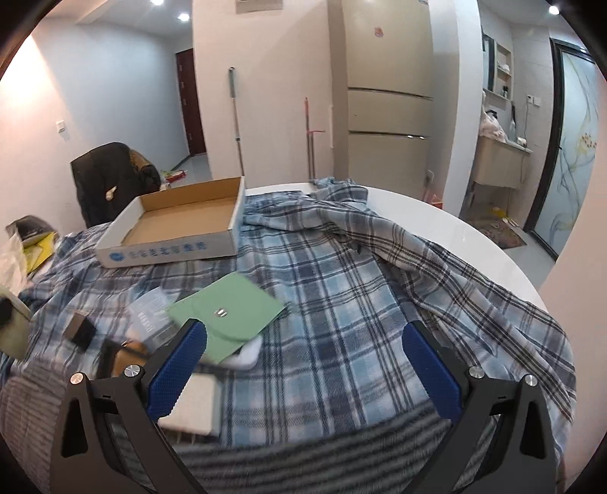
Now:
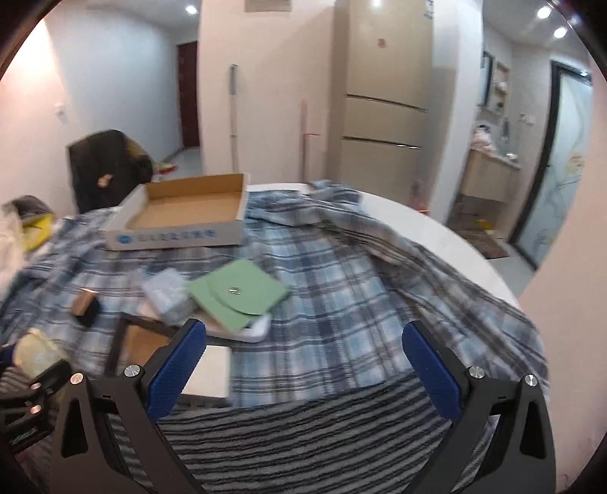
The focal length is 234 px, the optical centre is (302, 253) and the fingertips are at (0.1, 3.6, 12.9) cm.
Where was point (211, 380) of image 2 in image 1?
[195, 413]
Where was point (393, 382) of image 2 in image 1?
[400, 422]
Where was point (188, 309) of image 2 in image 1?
[172, 333]
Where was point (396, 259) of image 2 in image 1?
[409, 263]
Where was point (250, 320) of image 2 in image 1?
[240, 345]
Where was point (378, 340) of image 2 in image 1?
[387, 363]
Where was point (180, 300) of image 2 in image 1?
[161, 325]
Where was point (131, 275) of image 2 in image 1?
[124, 294]
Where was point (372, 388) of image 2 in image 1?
[374, 430]
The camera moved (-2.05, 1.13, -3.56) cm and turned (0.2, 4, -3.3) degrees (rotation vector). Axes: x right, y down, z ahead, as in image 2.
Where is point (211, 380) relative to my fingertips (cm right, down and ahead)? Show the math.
Match in image 1: (195, 413)
Lens distortion: too large to triangulate
Estimated depth ≈ 15.8 cm
Right of the camera ≈ -7.4 cm
Down from the camera ≈ 10.2 cm
From the fingertips = (right, down, depth) - fingertips = (-7.4, 10.2, 15.8) - (0.1, 3.6, 12.9) = (-7.5, 6.6, 2.9) cm
Between the fingers? no
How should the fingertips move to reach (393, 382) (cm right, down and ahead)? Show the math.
Match in image 1: (400, 422)
Lens distortion: too large to triangulate
Estimated depth ≈ 14.7 cm
Right of the camera ≈ 6.8 cm
Down from the camera ≈ 9.7 cm
From the fingertips = (right, down, depth) - fingertips = (6.8, 9.7, 14.7) - (0.1, 3.6, 12.9) = (6.7, 6.1, 1.8) cm
Between the fingers? no
